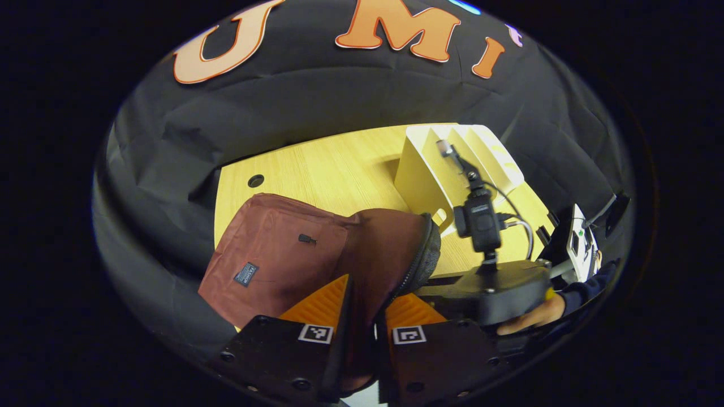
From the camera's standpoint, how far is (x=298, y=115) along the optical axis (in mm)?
463

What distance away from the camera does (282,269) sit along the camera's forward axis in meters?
0.280

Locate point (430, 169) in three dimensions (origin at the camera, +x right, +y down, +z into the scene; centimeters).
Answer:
(13.4, -8.4, 32.9)

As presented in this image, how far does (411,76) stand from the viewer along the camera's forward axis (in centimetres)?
42.7

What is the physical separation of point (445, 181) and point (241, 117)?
1.977 ft

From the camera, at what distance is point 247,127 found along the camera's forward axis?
415mm

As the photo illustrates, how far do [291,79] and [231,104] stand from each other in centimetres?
18.6

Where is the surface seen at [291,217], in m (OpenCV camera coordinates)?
(-0.137, 0.022, 0.333)

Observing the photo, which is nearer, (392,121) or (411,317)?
(411,317)

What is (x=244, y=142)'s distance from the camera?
1.511 feet

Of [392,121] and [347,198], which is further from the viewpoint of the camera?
[392,121]

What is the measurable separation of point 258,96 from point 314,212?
399 millimetres

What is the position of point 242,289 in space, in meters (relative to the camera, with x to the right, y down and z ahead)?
(-0.212, 0.165, 0.239)

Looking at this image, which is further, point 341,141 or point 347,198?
point 341,141

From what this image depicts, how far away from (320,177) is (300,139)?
199mm

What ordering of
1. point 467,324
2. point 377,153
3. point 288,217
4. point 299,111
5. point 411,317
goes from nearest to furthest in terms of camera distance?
point 467,324 → point 411,317 → point 288,217 → point 299,111 → point 377,153

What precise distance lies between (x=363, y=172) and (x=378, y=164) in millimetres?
64

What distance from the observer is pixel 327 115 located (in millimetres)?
505

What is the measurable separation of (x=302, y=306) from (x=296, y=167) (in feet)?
1.698

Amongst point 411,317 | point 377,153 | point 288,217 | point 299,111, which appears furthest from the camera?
point 377,153

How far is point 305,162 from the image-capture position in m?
0.543

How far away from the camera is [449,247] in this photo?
0.407 meters

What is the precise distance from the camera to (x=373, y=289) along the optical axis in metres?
0.115
